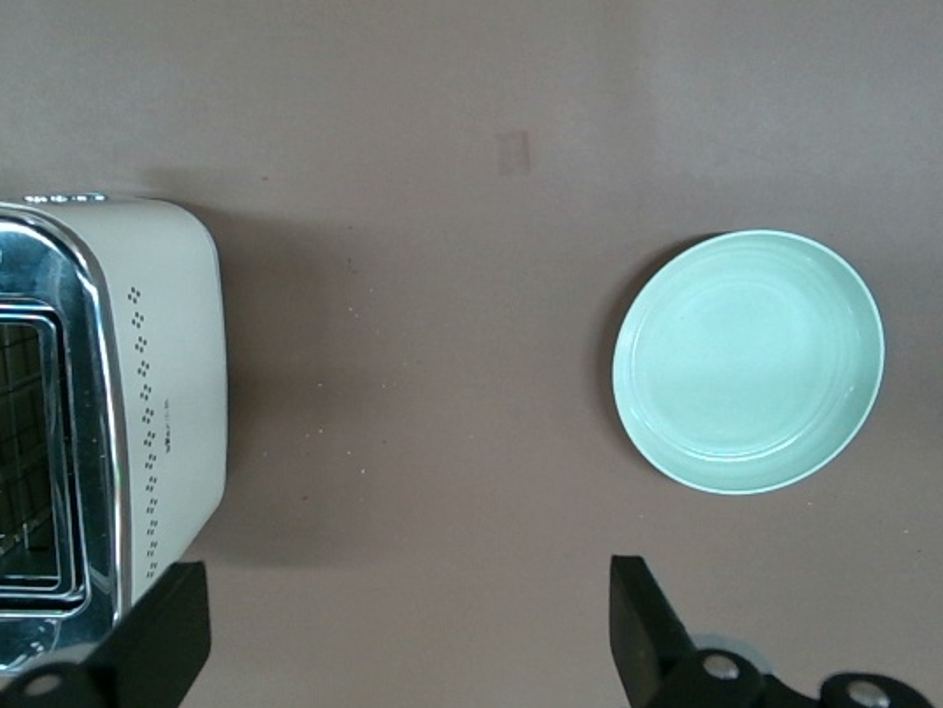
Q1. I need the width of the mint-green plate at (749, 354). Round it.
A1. 20cm

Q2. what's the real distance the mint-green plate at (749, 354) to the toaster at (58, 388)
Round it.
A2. 45cm

